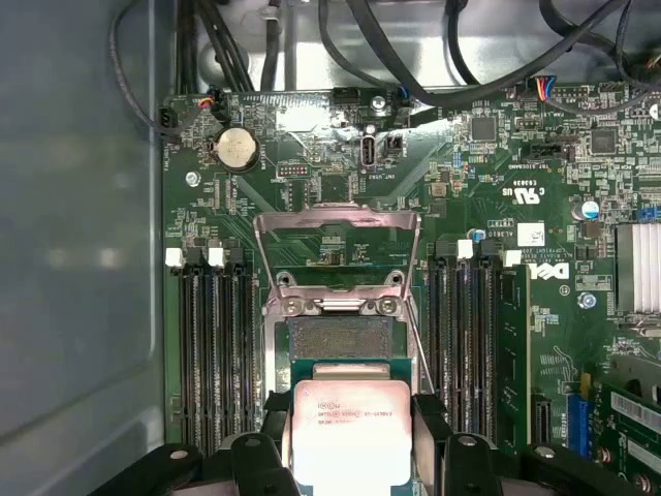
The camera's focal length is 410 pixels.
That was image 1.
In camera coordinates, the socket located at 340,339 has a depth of 20cm.
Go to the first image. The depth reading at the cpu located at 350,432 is 14cm.
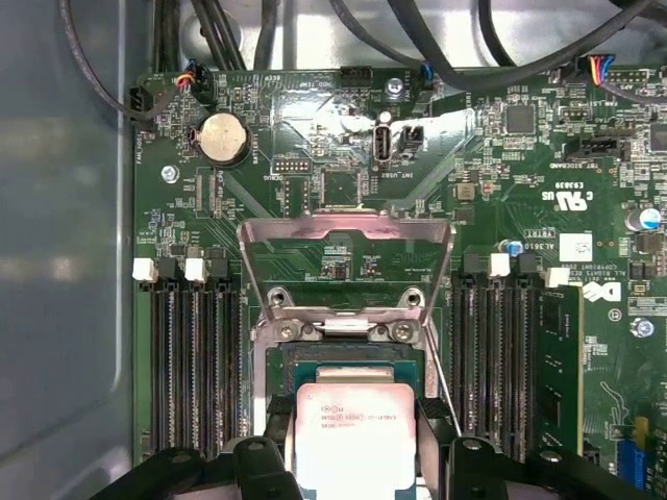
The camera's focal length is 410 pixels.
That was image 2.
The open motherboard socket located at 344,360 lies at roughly 15cm from the camera.
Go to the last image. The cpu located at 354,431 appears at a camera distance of 14cm.
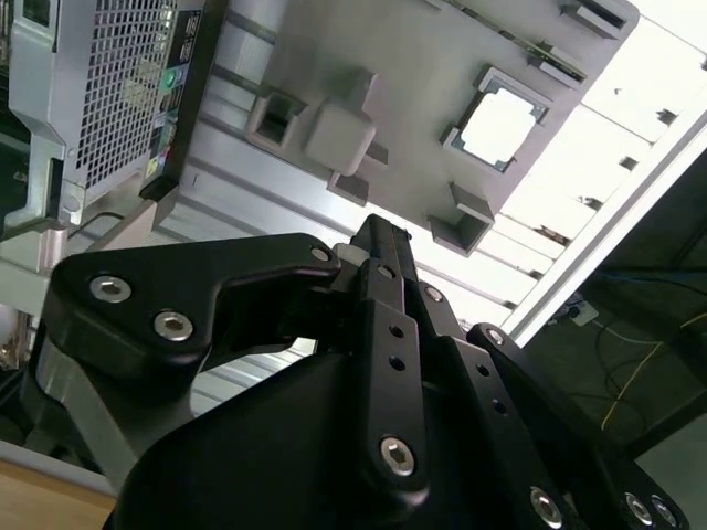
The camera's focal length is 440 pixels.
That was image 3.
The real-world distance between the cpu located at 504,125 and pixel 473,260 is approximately 13cm.
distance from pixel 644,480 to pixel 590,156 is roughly 32cm
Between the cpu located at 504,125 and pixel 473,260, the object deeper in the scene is pixel 473,260.
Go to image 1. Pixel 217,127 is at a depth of 21cm.
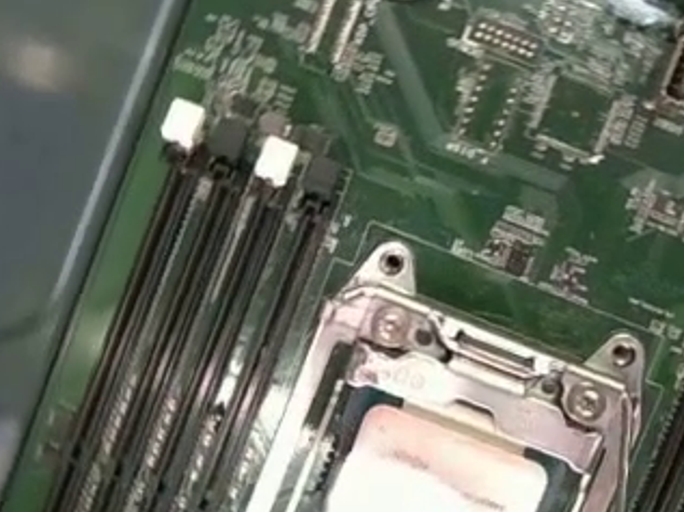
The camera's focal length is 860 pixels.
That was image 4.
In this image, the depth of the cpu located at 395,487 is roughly 19cm.
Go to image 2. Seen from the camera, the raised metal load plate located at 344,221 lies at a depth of 17cm.
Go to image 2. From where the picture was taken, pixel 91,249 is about 15cm away.
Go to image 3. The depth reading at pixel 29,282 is 24cm.
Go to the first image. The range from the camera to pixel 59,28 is 14cm.
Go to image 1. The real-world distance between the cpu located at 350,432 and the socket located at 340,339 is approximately 6cm.
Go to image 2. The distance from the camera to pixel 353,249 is 17cm.
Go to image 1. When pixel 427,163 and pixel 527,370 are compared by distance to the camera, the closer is pixel 527,370.
